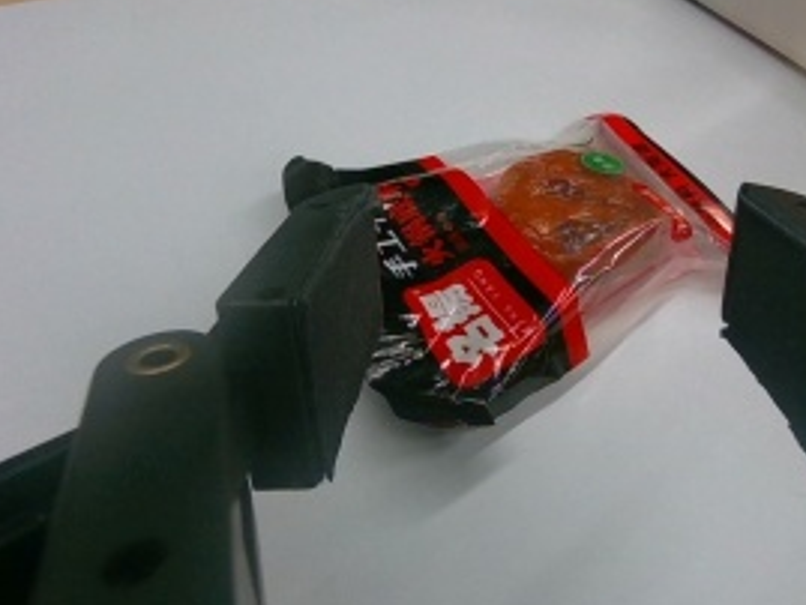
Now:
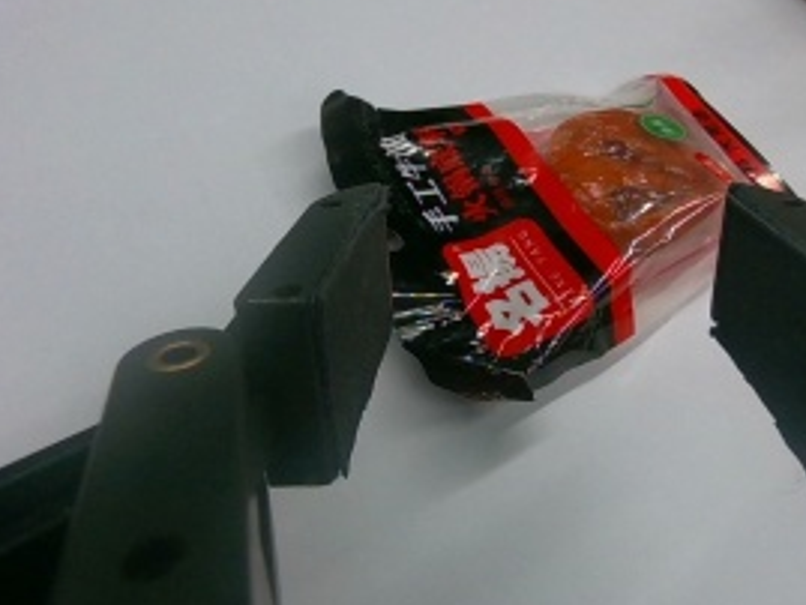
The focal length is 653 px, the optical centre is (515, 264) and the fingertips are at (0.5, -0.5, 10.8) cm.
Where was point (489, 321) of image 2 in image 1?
[450, 356]
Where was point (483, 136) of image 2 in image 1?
[437, 186]
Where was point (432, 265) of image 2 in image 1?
[395, 309]
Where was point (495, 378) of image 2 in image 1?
[458, 408]
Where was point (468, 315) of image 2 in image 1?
[430, 353]
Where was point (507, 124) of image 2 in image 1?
[459, 173]
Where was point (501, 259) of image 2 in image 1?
[459, 298]
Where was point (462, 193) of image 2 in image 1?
[420, 240]
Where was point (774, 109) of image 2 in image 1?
[712, 134]
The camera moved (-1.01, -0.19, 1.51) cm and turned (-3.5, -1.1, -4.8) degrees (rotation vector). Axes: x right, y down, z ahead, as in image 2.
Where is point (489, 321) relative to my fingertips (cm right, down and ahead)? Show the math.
Same point in image 1: (450, 356)
Lens distortion: small
Without the rotation = (450, 356) rotated by (3.5, 1.1, 4.8) degrees = (457, 310)
Disparity in x = 457 − 489 = -32 px
Pixels from centre = 457 − 515 = -58 px
Depth = (focal length × move right − pixels from centre × move ahead) / disparity = (653 × (-1.01) − (-58) × 1.51) / (-32) = (-659.53 − (-87.58)) / (-32) = -571.95 / (-32) = 17.9 cm
Right of the camera = (x − centre x) × depth / focal length = (489 − 515) × 17.9 / 653 = -0.7 cm
Down from the camera = (y − centre y) × depth / focal length = (321 − 264) × 17.9 / 653 = 1.6 cm
From the fingertips = (right, down, depth) − fingertips = (-0.7, 1.6, 17.9) − (0.5, -0.5, 10.8) = (-1.2, 2.1, 7.1) cm
Between the fingers? no
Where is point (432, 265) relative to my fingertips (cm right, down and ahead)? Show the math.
Same point in image 1: (395, 309)
Lens distortion: small
Without the rotation = (395, 309) rotated by (3.5, 1.1, 4.8) degrees = (406, 259)
Disparity in x = 406 − 432 = -26 px
Pixels from centre = 406 − 515 = -109 px
Depth = (focal length × move right − pixels from centre × move ahead) / disparity = (653 × (-1.01) − (-109) × 1.51) / (-26) = (-659.53 − (-164.59)) / (-26) = -494.94 / (-26) = 19.0 cm
Right of the camera = (x − centre x) × depth / focal length = (432 − 515) × 19.0 / 653 = -2.4 cm
Down from the camera = (y − centre y) × depth / focal length = (265 − 264) × 19.0 / 653 = 0.0 cm
From the fingertips = (right, down, depth) − fingertips = (-2.4, 0.0, 19.0) − (0.5, -0.5, 10.8) = (-2.9, 0.5, 8.2) cm
Between the fingers? no
